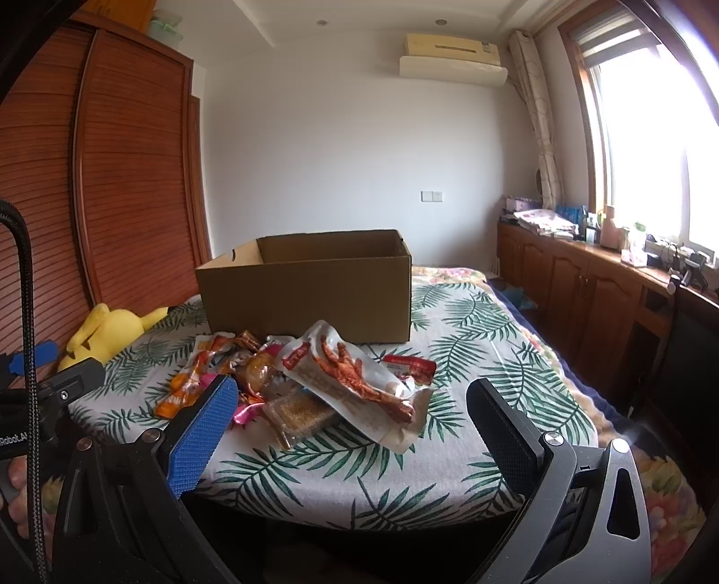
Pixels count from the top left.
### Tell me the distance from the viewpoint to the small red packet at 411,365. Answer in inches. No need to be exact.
~12 inches

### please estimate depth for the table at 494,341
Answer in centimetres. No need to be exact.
~35 centimetres

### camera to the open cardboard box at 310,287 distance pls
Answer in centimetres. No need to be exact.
~35 centimetres

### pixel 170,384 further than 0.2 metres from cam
yes

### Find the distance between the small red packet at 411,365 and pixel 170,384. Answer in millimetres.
~308 millimetres

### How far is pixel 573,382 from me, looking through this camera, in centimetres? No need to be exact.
~57 centimetres

